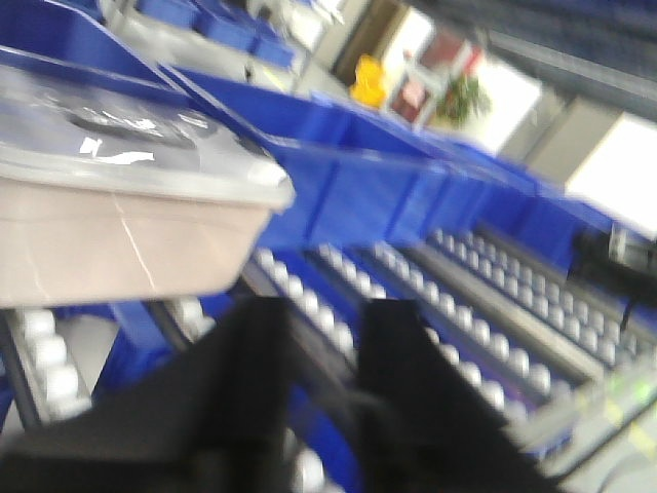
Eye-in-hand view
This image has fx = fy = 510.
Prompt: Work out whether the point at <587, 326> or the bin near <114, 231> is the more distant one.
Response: The point at <587, 326>.

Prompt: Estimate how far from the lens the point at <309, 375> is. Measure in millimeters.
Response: 564 millimeters.

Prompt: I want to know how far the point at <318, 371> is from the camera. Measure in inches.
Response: 22.3 inches.

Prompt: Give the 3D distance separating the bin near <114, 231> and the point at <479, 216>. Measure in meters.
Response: 1.028 meters.

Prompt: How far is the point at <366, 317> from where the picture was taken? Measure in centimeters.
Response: 11.9 centimeters.

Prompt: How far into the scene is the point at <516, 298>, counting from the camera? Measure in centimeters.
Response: 101.8 centimeters.

